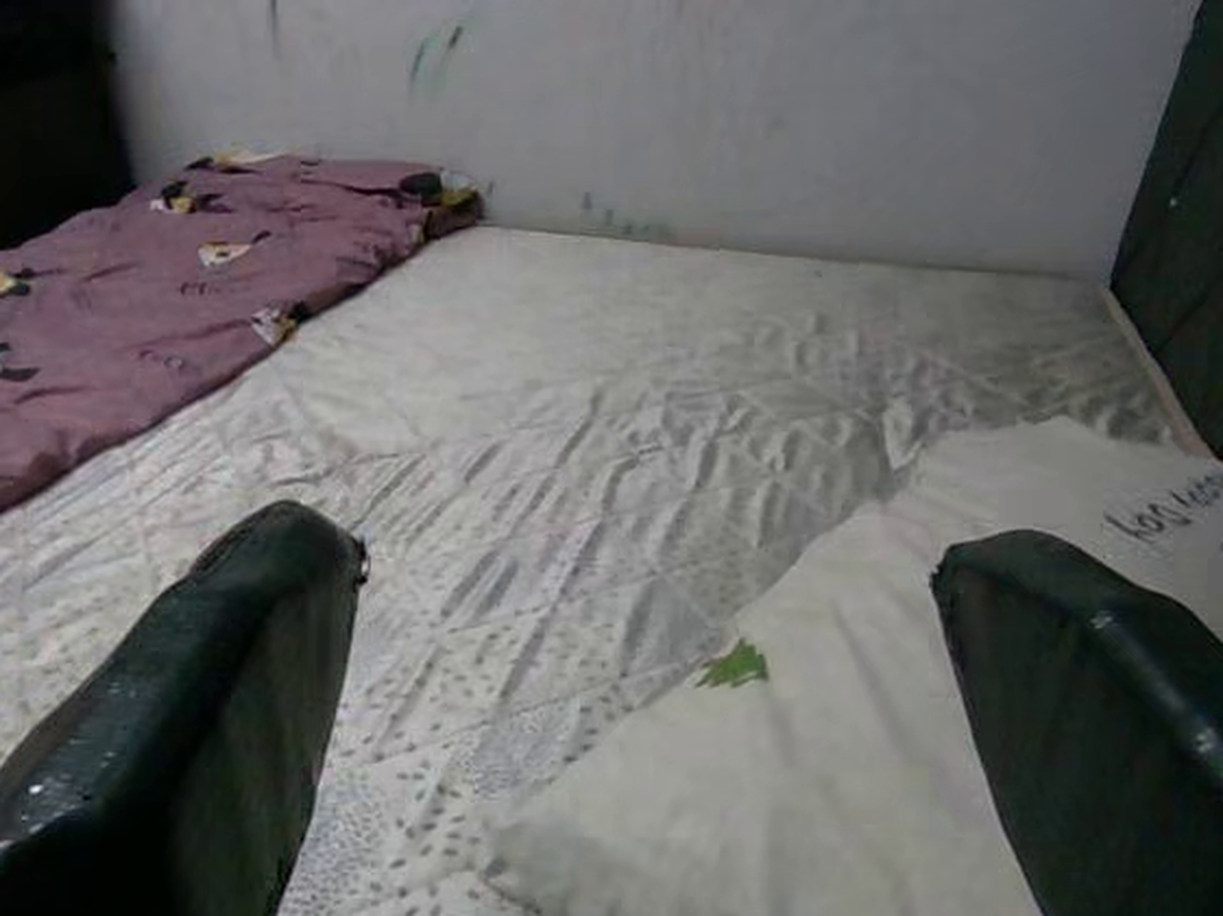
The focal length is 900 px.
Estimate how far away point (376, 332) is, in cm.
124.5
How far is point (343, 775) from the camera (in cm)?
59.5
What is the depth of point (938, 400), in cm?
107.3
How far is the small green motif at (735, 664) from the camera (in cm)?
51.6
